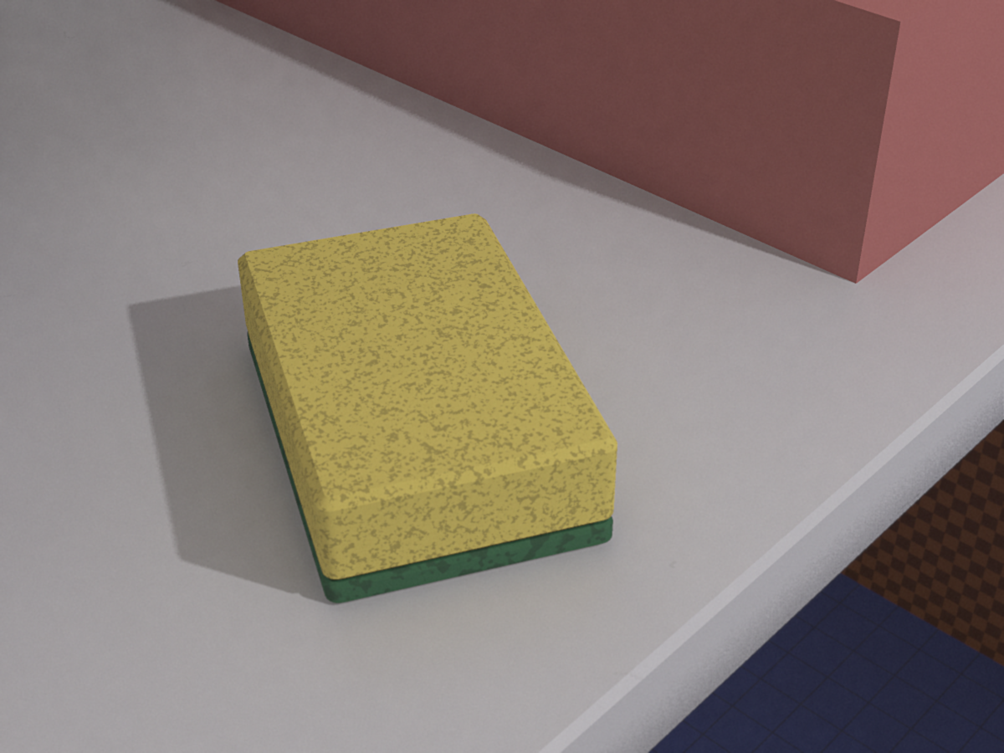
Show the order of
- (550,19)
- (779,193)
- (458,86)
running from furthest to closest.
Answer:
(458,86), (550,19), (779,193)

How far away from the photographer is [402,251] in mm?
358

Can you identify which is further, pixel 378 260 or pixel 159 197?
pixel 159 197

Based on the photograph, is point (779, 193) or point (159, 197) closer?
point (779, 193)

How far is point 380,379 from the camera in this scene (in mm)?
318

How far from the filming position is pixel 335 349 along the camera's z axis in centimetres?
32.7

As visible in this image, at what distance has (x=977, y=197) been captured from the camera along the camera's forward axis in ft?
1.423

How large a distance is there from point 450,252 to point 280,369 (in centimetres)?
5.8

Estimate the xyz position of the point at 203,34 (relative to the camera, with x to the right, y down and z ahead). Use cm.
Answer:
(-10.6, -12.1, 52.5)

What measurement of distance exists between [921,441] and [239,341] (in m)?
0.171

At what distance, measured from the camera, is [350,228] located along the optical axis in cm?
42.1

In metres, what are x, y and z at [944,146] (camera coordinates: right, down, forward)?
(0.120, -0.063, 0.403)

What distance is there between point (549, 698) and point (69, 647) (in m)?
0.096

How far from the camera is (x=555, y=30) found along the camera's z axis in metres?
0.433

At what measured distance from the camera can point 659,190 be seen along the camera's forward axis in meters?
0.433

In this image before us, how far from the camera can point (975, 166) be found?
425 millimetres

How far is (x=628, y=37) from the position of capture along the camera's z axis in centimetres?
41.4

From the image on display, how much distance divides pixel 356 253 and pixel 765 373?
10.5 cm

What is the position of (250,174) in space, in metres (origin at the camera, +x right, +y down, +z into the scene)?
(-0.076, -0.061, 0.446)

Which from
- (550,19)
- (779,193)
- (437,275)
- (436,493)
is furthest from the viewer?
(550,19)

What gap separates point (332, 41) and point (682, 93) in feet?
0.500

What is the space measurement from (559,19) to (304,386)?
0.547 feet

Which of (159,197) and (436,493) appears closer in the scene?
(436,493)
